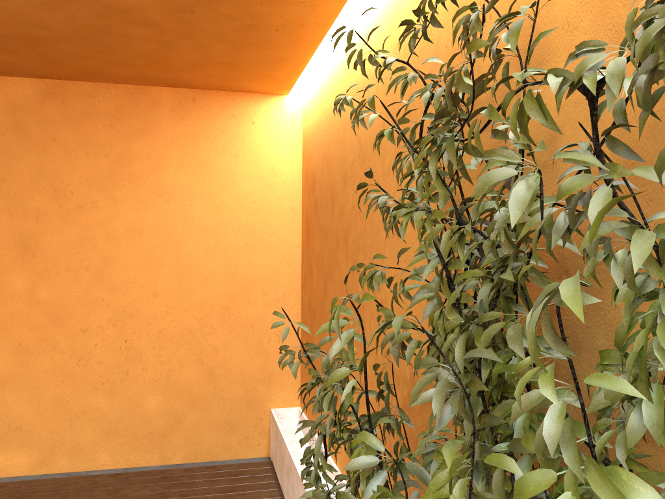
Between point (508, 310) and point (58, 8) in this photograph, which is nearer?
point (508, 310)

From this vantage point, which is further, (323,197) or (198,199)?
(198,199)

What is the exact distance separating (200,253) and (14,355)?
61.7 inches

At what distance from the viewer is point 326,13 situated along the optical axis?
9.98 ft

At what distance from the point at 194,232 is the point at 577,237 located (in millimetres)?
3695

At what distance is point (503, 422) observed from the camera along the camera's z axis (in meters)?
1.00

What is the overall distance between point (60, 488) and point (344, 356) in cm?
373

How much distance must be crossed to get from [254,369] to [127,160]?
76.7 inches

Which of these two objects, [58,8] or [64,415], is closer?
[58,8]

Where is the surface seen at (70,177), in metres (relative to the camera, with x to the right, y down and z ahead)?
(-2.00, -0.55, 4.40)

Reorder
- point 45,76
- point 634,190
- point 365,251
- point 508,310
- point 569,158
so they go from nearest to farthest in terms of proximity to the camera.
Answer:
point 569,158 < point 508,310 < point 634,190 < point 365,251 < point 45,76

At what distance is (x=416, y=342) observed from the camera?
142 centimetres

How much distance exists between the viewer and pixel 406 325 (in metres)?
1.46

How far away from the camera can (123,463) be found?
4.52 m

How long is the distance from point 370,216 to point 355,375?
0.90 m

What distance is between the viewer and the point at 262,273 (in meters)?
4.75

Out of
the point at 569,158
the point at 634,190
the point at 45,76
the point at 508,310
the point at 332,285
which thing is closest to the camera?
the point at 569,158

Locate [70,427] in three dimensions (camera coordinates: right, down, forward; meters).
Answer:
(-2.02, 1.37, 4.43)

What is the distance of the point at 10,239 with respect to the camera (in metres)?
4.31

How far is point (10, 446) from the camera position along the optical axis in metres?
4.34

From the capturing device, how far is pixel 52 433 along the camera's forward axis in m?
4.40

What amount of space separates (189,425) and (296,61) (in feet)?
9.62

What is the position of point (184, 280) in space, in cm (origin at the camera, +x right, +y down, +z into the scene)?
(-118, 25, 461)
